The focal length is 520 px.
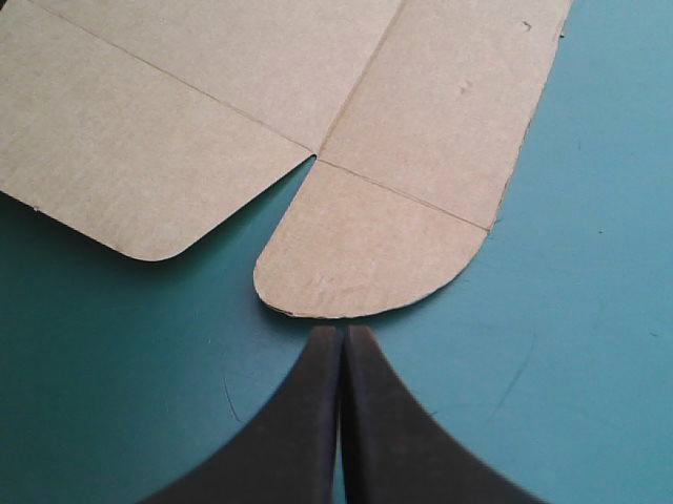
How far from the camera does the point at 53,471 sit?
0.197 m

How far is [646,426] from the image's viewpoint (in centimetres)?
21.1

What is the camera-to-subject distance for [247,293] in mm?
234

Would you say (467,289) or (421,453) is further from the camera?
(467,289)

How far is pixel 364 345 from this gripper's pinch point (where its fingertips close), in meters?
0.018

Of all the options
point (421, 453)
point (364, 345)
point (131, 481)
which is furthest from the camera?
point (131, 481)

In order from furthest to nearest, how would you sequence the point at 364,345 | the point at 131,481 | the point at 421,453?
1. the point at 131,481
2. the point at 364,345
3. the point at 421,453

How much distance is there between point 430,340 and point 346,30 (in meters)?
0.186

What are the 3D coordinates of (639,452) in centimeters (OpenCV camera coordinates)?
(12.1, 8.9, 20.7)

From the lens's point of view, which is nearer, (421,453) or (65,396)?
(421,453)

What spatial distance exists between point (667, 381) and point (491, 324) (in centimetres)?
7.5

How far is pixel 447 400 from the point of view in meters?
0.212

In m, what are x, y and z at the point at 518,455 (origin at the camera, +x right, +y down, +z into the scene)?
(0.072, 0.089, 0.205)

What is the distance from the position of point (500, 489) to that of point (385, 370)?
1.43 inches

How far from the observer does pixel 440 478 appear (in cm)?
6.5

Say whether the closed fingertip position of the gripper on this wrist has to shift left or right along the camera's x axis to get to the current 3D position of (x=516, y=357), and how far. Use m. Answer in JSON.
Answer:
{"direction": "right", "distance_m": 0.076}

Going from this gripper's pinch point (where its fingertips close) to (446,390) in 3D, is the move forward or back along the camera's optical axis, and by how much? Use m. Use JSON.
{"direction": "forward", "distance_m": 0.091}

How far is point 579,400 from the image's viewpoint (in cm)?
21.5

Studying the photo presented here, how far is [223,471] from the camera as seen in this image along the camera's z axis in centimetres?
6.5

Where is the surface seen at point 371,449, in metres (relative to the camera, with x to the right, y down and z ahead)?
(0.005, 0.031, 0.072)

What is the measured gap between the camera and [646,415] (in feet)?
0.701

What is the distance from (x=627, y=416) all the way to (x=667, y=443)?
0.018 m

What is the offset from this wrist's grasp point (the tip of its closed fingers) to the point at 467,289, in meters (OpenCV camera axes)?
(0.059, -0.004, 0.114)

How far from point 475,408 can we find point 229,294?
4.52 inches

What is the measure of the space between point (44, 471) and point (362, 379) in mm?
168

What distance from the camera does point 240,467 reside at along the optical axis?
0.066m

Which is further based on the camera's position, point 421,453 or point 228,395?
point 228,395
